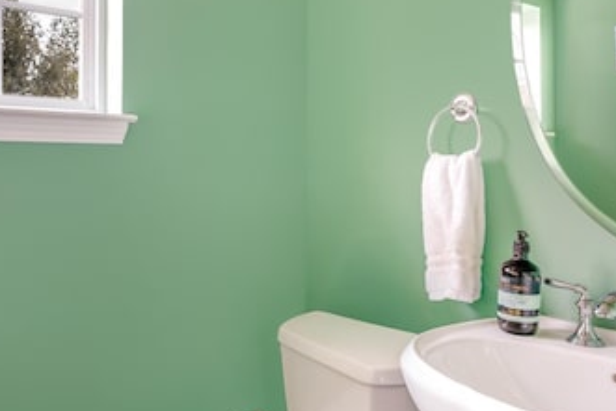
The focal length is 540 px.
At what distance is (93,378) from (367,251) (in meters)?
0.81

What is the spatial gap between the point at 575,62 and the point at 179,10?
3.39ft

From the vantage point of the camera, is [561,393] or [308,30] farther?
[308,30]

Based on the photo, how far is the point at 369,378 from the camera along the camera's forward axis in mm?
1187

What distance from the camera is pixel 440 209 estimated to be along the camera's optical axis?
126 centimetres

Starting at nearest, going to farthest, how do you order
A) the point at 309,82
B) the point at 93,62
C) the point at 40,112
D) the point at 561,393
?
the point at 561,393, the point at 40,112, the point at 93,62, the point at 309,82

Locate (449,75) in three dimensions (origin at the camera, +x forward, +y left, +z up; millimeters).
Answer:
(1330, -349, 326)

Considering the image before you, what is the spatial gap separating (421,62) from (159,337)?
1.04 m

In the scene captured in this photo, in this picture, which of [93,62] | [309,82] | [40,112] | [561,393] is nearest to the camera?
[561,393]

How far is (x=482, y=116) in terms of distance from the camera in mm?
1259

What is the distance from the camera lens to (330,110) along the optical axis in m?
1.70

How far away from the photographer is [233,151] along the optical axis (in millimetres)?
1639

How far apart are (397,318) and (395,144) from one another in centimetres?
47

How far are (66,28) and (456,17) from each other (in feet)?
3.48

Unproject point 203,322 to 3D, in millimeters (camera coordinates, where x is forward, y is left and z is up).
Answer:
(1622, 307, -339)

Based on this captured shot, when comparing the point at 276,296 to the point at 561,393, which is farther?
the point at 276,296

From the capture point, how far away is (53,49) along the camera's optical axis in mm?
1470

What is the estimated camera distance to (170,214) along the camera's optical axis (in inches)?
60.7

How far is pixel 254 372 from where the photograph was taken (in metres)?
1.73

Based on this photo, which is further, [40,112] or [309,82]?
[309,82]

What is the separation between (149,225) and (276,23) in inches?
29.4

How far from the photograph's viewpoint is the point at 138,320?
1.51 metres

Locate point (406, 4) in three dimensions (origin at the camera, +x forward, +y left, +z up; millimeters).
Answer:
(1424, -263, 541)
